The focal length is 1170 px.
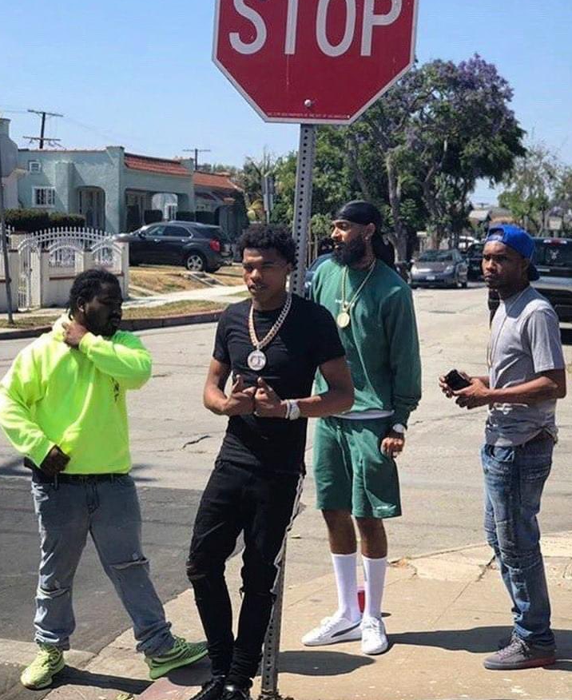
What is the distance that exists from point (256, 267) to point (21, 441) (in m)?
1.37

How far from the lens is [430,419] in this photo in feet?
41.4

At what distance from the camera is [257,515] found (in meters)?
4.44

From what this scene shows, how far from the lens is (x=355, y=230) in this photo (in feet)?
17.3

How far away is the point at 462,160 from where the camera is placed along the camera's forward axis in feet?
189

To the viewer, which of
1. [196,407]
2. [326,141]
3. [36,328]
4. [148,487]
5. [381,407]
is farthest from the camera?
[326,141]

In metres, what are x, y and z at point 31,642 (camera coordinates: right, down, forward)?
(-1.23, 1.42, 5.74)

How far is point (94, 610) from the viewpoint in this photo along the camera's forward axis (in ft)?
20.5

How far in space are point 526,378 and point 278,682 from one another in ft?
5.37

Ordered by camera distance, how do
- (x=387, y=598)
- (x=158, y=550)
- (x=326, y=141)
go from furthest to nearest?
(x=326, y=141) → (x=158, y=550) → (x=387, y=598)

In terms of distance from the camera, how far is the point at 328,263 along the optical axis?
5.46 metres

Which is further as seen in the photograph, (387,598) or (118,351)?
(387,598)

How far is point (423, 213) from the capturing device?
199 feet

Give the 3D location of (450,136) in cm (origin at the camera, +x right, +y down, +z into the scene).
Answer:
(794, -1028, 5597)

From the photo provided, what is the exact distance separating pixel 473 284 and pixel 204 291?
63.9 ft

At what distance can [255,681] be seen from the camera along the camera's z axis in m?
4.93

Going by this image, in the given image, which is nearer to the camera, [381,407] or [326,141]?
[381,407]

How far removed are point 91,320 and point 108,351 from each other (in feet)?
0.55

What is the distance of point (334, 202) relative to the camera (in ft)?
200

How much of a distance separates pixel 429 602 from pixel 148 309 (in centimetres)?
2050

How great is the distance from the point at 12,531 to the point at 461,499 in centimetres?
332

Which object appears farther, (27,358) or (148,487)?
(148,487)

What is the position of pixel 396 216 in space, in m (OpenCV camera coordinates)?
(5.40, -6.53, 56.96)
